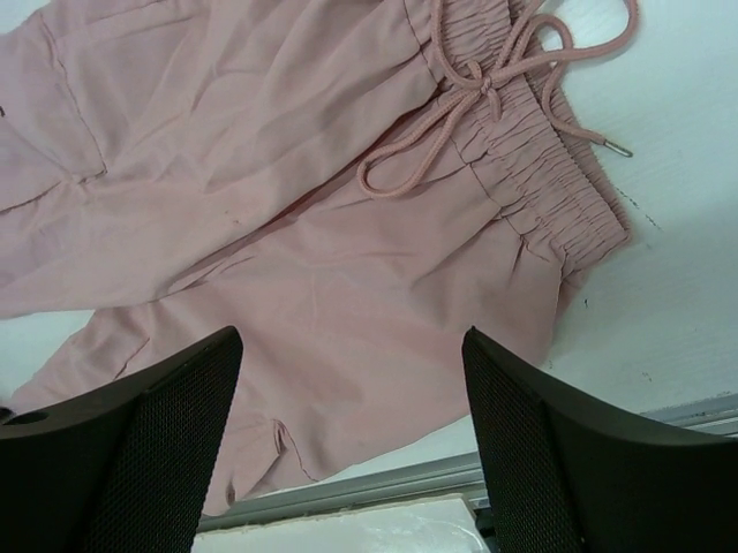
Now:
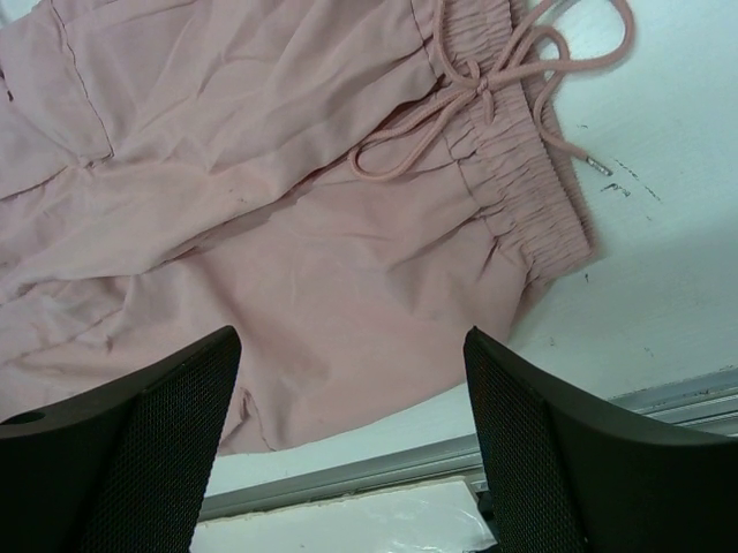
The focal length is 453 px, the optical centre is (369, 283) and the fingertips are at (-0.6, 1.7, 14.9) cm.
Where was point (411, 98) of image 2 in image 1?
[413, 107]
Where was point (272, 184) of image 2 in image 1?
[268, 203]
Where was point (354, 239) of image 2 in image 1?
[372, 258]
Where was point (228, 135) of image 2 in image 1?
[222, 151]
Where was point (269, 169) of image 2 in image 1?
[264, 187]
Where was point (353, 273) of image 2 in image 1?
[374, 293]
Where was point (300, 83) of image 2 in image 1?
[293, 95]
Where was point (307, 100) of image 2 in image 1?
[301, 113]
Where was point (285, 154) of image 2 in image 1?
[280, 170]
